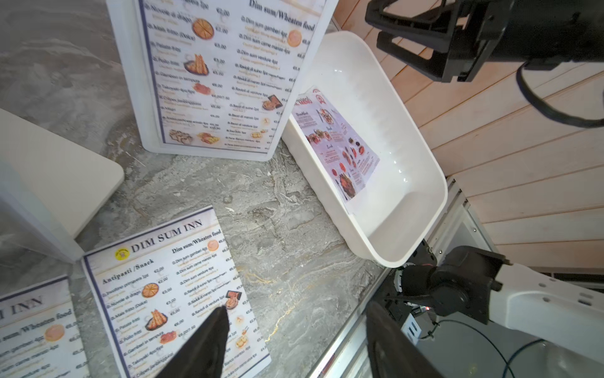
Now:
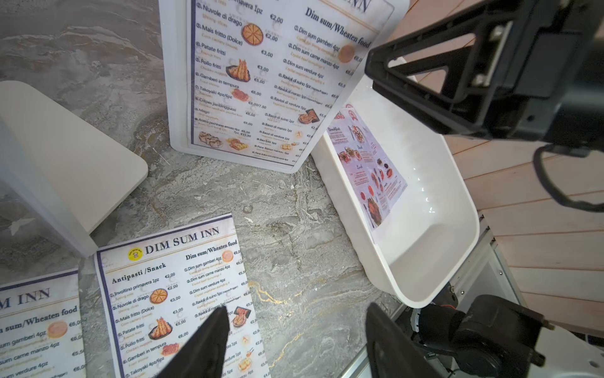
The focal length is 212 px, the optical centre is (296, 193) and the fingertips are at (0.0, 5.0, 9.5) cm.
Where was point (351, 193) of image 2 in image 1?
[322, 170]
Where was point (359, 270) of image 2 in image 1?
[342, 243]
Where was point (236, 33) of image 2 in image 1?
[187, 29]
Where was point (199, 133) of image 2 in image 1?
[169, 131]
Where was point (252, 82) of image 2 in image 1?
[211, 75]
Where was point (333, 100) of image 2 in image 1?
[292, 84]
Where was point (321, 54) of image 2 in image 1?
[271, 41]
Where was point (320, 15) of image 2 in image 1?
[263, 4]
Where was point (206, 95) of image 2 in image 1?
[169, 93]
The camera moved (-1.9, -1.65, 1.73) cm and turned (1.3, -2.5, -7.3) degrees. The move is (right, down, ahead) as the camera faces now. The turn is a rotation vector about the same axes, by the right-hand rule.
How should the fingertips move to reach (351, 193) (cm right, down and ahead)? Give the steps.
Match in image 1: (322, 170)
Lens distortion: small
With the camera's turn undone = (322, 170) rotated by (-1.3, 2.5, 7.3) degrees = (334, 179)
Parallax in x = 334 - 351 = -17 px
Pixels from centre = 334 - 296 = 38 px
Depth = (focal length * move right - pixels from centre * move ahead) / parallax = (212 * (-1.9) - 38 * 1.73) / (-17) = (-402.8 - 65.74) / (-17) = -468.54 / (-17) = 27.6 cm
Right of the camera = (x - centre x) * depth / focal length = (351 - 296) * 27.6 / 212 = 7.2 cm
Down from the camera = (y - centre y) * depth / focal length = (193 - 193) * 27.6 / 212 = 0.0 cm
From the fingertips = (right, down, depth) - fingertips = (7.2, 0.0, 27.6) - (0.0, 5.0, 9.5) = (7.2, -5.0, 18.1) cm
Is that point where the fingertips would close? no
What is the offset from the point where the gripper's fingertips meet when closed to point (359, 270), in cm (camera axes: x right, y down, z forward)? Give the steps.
Match in image 1: (342, 243)
Lens distortion: small, but non-square pixels can throw off triangulation
Depth by eye: about 33.6 cm
Right of the camera: about 10.0 cm
Down from the camera: about 11.5 cm
From the fingertips = (right, down, depth) - fingertips = (10.0, 11.5, 33.6) - (0.0, 5.0, 9.5) = (10.0, 6.5, 24.1) cm
Is that point where the fingertips would close? no
